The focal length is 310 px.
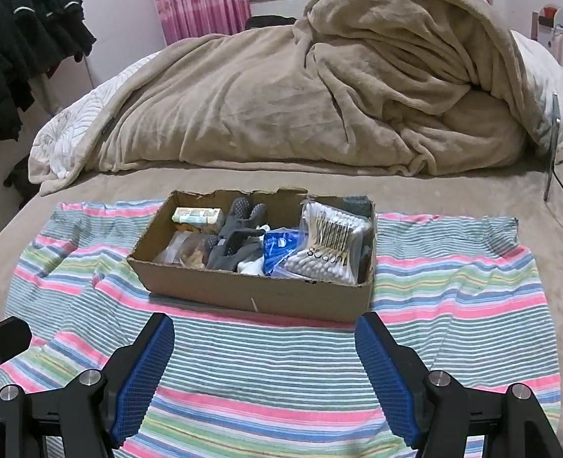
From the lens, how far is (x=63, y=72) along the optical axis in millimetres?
1378

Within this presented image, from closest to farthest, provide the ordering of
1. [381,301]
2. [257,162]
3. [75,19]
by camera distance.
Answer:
1. [381,301]
2. [257,162]
3. [75,19]

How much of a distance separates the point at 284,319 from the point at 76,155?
66.3 centimetres

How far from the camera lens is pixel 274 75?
52.4 cm

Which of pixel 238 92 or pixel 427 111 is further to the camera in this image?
pixel 238 92

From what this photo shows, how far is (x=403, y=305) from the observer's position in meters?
0.29

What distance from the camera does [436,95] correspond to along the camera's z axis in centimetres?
44.3

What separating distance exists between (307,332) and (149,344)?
8.67 inches

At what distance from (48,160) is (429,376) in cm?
98.1

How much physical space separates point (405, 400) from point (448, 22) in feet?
1.73

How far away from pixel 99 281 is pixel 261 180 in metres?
0.32

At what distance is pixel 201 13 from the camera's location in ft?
7.54

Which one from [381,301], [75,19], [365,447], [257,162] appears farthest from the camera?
[75,19]

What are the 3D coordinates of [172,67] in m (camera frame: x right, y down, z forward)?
(-0.273, -0.417, 0.674)

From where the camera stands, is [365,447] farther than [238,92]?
No

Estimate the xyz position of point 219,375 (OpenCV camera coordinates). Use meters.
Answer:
(-0.058, 0.141, 0.266)

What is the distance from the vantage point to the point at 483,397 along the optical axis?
6.5 cm

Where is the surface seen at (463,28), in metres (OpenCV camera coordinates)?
(0.307, -0.331, 0.360)

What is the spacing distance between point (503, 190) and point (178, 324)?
0.59 metres

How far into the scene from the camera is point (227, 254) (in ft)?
1.07

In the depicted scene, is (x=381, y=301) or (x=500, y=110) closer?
(x=381, y=301)

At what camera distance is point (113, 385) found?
0.218ft

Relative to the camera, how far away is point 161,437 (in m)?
0.24
